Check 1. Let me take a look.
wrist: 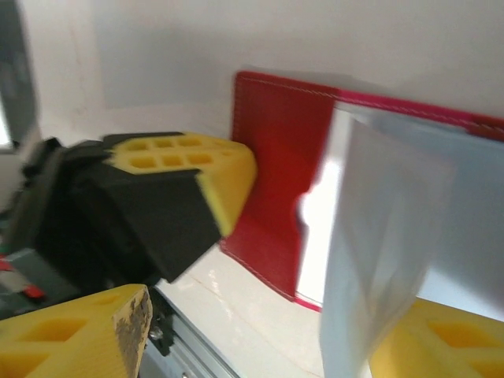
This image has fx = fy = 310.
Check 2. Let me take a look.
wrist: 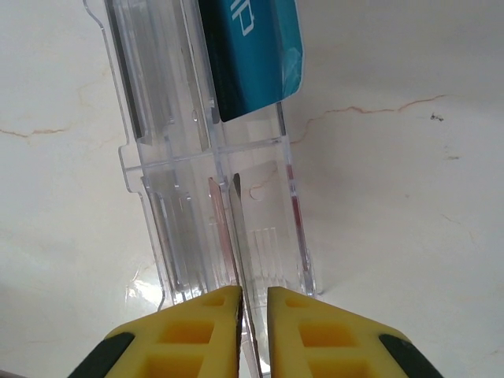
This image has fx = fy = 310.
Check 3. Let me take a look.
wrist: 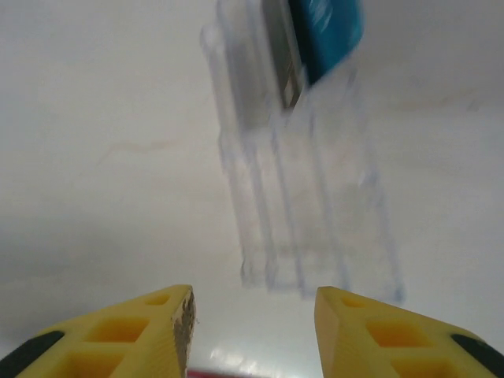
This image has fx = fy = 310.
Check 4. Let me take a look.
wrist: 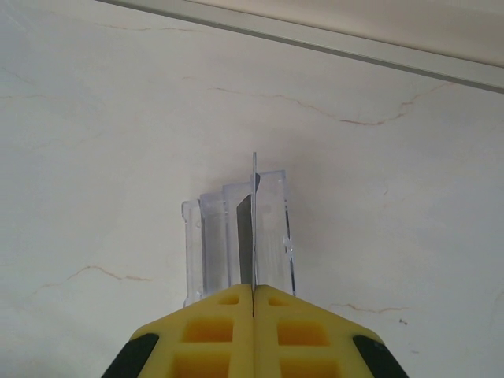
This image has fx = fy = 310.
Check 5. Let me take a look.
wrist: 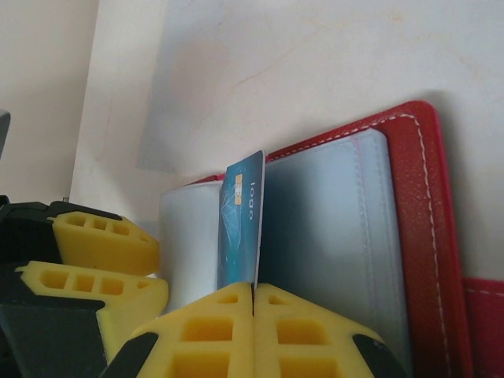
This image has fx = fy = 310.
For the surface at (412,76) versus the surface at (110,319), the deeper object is the surface at (110,319).
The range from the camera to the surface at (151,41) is 25.6 cm.
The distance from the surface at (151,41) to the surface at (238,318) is 25.3 cm.
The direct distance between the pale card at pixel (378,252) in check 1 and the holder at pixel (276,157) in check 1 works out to 6.1 cm.
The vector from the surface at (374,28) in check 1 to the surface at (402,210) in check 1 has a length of 6.3 cm.
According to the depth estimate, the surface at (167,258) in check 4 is 30.1 cm from the camera.
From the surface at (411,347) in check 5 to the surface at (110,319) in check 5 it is 11.1 cm.
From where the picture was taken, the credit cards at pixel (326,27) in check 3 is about 14.5 cm away.
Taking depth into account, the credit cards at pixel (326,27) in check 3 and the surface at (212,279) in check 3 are 20.4 cm apart.
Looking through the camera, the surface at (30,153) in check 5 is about 53.5 cm away.
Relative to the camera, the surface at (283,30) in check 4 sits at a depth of 32.9 cm.
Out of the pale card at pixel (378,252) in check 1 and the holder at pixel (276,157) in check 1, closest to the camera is the pale card.
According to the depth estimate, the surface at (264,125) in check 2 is 18.2 cm from the camera.
